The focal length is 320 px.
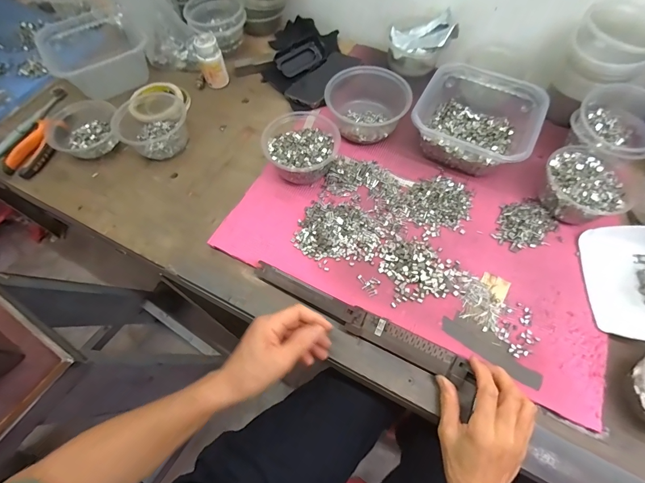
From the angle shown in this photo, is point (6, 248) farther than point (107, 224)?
Yes

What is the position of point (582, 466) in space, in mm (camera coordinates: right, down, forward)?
(273, 236, 340)

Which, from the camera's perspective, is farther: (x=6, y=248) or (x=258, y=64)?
(x=6, y=248)

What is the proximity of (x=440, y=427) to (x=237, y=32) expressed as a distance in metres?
0.76

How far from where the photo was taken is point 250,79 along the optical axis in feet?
2.11

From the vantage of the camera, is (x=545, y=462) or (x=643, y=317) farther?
(x=643, y=317)

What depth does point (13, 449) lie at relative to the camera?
17.36 inches

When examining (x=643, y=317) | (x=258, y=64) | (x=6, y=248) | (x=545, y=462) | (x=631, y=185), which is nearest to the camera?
(x=545, y=462)

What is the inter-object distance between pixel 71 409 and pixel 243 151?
0.49 m

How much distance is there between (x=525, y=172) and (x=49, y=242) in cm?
153.8

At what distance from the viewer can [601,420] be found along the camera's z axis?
361 mm

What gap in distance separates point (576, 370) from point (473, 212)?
0.23m

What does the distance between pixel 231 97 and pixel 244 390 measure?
1.736 ft

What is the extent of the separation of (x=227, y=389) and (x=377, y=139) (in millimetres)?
426

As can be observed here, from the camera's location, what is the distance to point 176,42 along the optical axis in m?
0.64

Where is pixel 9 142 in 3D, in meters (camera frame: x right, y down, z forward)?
(-0.526, -0.168, 0.547)

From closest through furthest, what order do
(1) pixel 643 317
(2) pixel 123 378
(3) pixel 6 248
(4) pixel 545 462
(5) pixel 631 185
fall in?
(4) pixel 545 462, (1) pixel 643 317, (5) pixel 631 185, (2) pixel 123 378, (3) pixel 6 248

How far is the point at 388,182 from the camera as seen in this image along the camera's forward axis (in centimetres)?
51.0

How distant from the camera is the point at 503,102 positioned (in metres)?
0.58

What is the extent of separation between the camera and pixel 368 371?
1.306 feet

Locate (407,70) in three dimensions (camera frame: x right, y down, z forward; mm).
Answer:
(160, -324, 613)

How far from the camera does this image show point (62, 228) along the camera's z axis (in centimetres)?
123.8

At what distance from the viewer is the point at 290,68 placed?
25.81 inches
